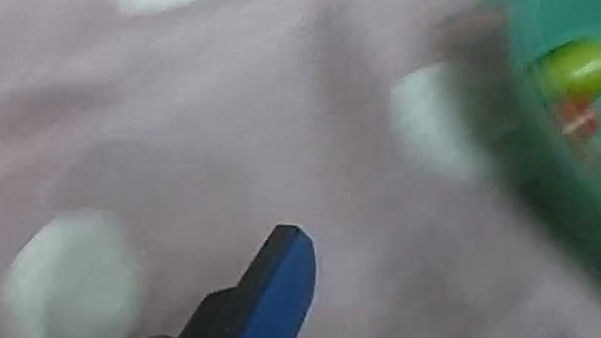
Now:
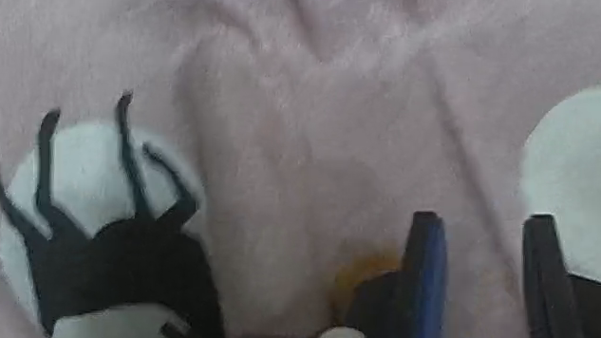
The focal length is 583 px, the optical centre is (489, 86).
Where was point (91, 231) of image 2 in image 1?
out of view
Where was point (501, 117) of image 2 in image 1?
[2, 239]
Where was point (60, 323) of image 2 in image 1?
out of view
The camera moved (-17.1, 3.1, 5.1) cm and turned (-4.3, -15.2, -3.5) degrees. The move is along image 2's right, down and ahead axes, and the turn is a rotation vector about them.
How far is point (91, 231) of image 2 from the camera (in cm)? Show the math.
In image 1: out of view, so can't triangulate
Depth by eye ≈ 12.9 cm
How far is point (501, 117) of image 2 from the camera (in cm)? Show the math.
In image 1: (2, 239)
Lens distortion: too large to triangulate
Depth by eye ≈ 19.3 cm
